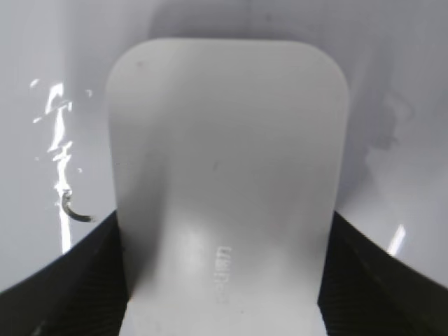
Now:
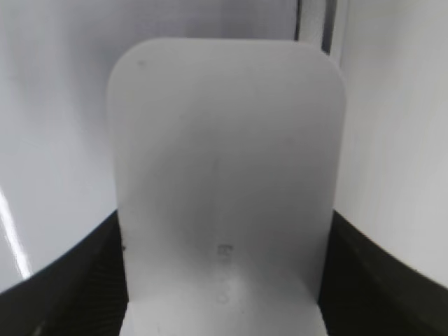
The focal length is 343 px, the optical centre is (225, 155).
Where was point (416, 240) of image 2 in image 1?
out of view
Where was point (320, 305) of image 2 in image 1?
on the gripper
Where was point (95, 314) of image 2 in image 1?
on the gripper
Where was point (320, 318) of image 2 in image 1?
moved
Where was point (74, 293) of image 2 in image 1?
on the gripper
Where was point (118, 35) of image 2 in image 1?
out of view
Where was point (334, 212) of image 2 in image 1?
on the gripper
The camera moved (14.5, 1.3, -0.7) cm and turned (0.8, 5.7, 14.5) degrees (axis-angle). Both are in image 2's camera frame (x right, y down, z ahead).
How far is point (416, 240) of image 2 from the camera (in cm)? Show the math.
Same point in image 1: out of view, so can't triangulate
Estimated depth: about 19.1 cm
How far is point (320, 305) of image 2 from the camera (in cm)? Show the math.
Same point in image 1: it moves with the camera, so can't triangulate
Estimated depth: about 10.5 cm
